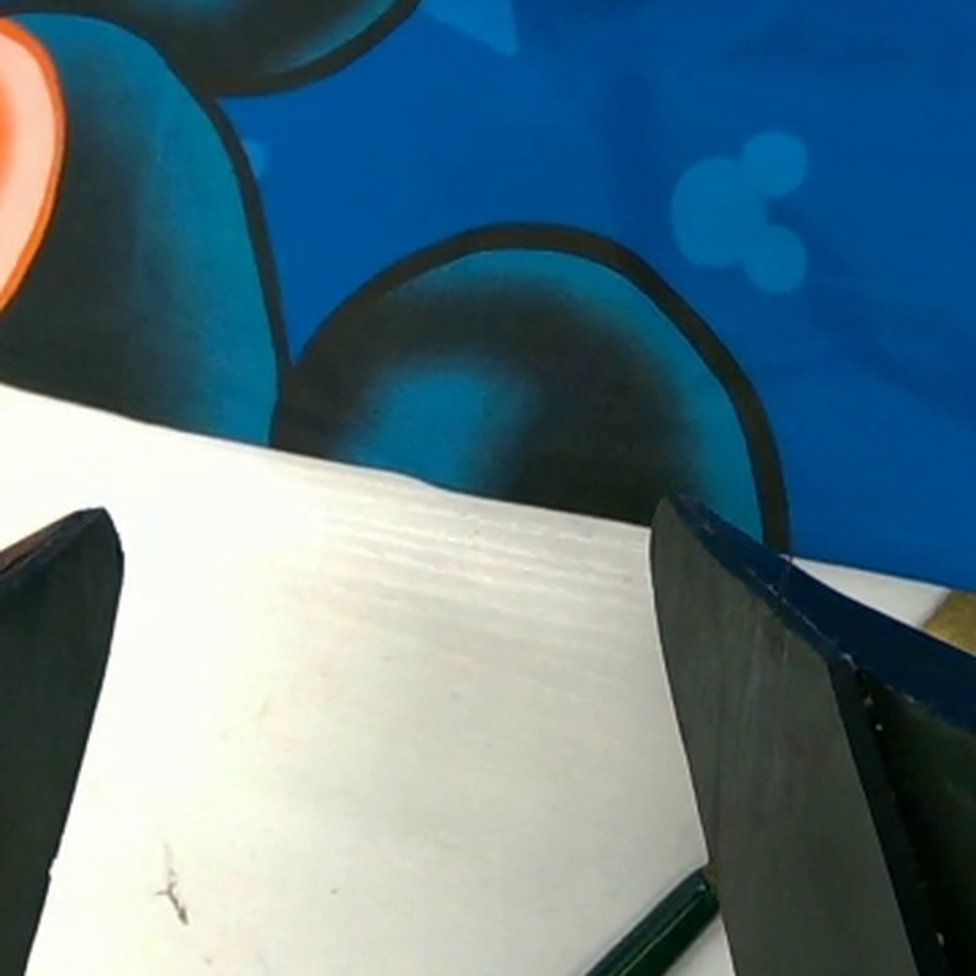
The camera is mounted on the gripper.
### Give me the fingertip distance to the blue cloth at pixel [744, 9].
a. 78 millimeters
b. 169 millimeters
b. 169 millimeters

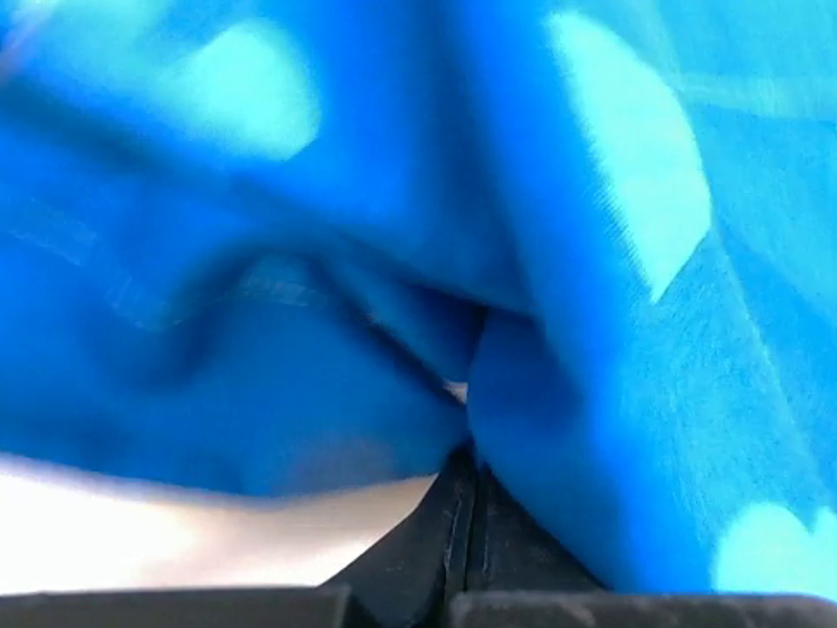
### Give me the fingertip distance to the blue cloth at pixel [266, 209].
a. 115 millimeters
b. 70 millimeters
b. 70 millimeters

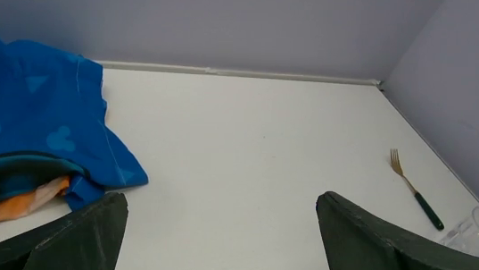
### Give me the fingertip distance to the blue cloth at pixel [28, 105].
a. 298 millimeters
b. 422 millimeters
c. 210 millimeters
b. 422 millimeters

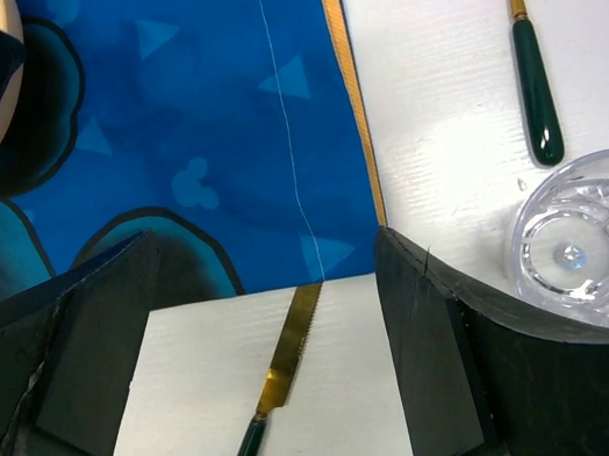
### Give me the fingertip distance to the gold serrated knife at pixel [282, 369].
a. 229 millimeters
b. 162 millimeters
b. 162 millimeters

